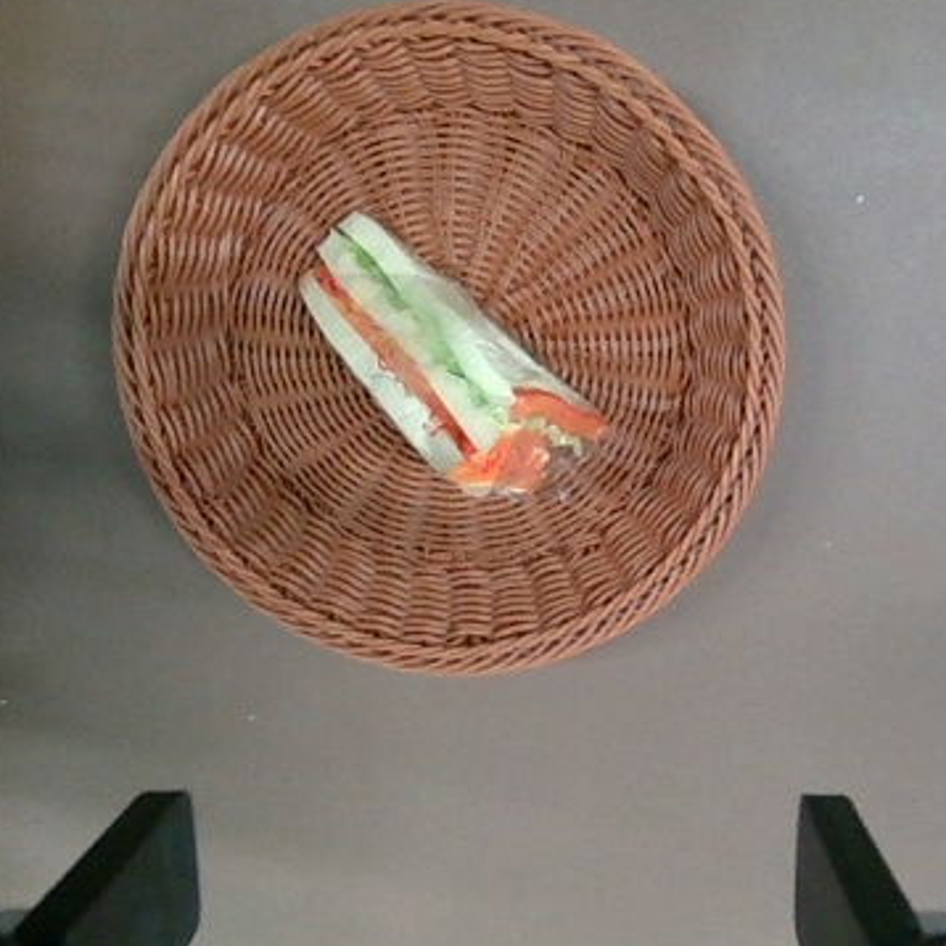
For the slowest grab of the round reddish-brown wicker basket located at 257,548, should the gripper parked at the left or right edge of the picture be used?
right
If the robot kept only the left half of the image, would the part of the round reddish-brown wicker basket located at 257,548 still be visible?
yes
